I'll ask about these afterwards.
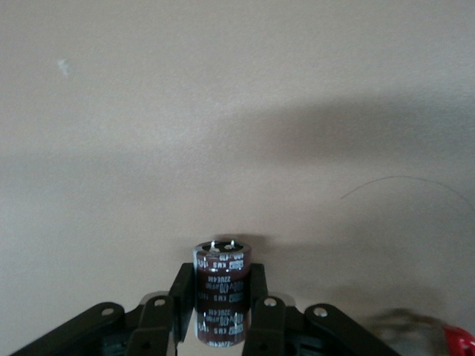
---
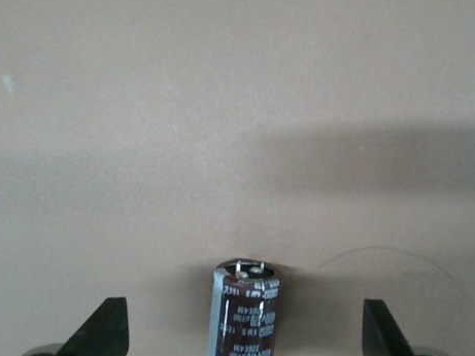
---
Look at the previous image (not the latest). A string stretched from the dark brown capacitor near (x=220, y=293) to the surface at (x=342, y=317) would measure 0.06 m.
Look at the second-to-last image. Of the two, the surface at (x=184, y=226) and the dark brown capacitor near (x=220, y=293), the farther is the surface at (x=184, y=226).
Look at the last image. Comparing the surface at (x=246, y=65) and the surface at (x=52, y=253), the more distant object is the surface at (x=52, y=253).
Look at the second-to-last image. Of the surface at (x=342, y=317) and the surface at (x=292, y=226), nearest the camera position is the surface at (x=342, y=317).
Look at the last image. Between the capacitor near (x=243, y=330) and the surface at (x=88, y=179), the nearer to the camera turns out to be the capacitor near (x=243, y=330).
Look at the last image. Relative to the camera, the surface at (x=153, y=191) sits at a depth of 0.20 m.
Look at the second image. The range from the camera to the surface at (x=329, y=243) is 0.18 m.
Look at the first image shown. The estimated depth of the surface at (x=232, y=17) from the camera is 0.15 m.
